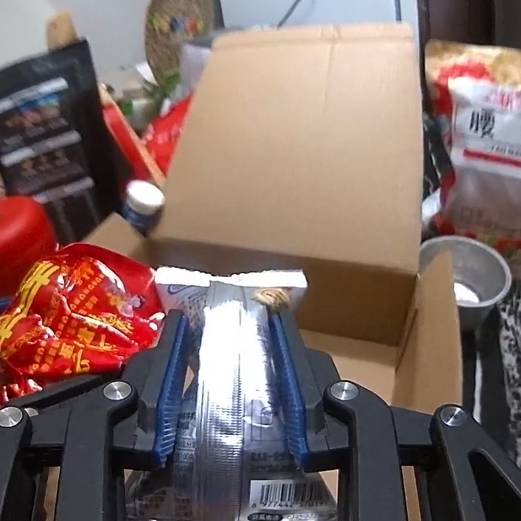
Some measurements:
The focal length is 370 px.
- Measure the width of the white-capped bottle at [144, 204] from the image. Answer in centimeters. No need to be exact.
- 4 centimeters
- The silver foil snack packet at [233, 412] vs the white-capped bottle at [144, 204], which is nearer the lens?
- The silver foil snack packet
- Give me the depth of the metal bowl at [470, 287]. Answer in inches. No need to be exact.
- 12 inches
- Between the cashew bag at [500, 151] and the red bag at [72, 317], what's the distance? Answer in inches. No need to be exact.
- 14 inches
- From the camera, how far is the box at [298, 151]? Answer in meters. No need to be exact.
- 0.30 meters
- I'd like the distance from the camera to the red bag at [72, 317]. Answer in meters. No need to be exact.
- 0.14 meters
